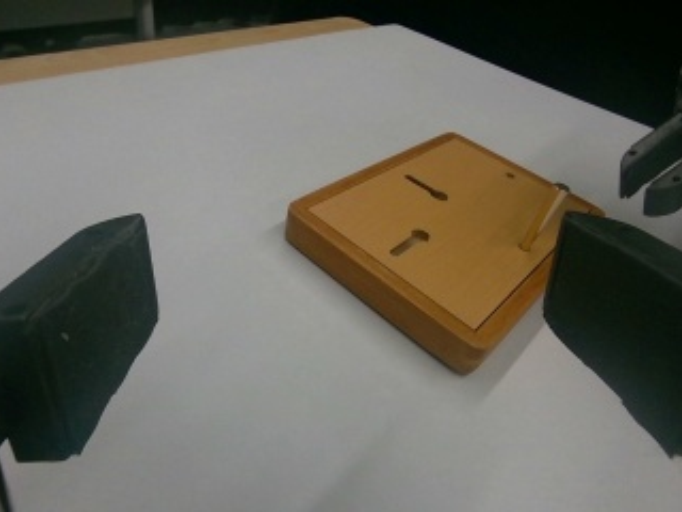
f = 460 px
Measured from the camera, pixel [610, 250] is 0.08 m away.
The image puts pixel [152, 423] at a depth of 0.16 m.
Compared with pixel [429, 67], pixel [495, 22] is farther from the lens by 0.34 m.
